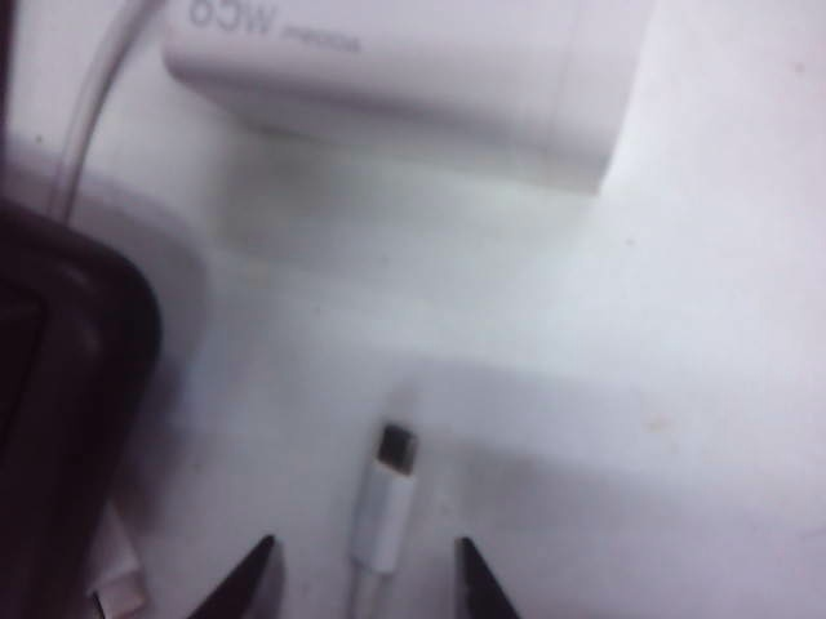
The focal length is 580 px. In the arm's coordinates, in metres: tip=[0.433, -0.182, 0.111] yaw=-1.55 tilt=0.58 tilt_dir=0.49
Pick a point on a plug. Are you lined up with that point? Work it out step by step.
Plug: pixel (414, 78)
Where the gripper would land: (398, 513)
Gap right in the image ≈ 0.010 m
Gap up in the image ≈ 0.069 m
Image right, in the arm's axes = (cos(yaw), sin(yaw)) = (cos(-1.55), sin(-1.55)) = (0.021, -1.000)
Image up, in the arm's axes = (-sin(yaw), cos(yaw)) = (1.000, 0.021)
Move = gap right · image right + gap up · image up = 0.010 · (0.021, -1.000) + 0.069 · (1.000, 0.021) = (0.069, -0.009) m
Goal = tip + move = (0.433, -0.182) + (0.069, -0.009) = (0.502, -0.191) m
Length of the move = √(0.069² + (-0.009)²) = 0.070 m
Lined up (within 0.02 m)? 0.070 ≥ 0.02, so no
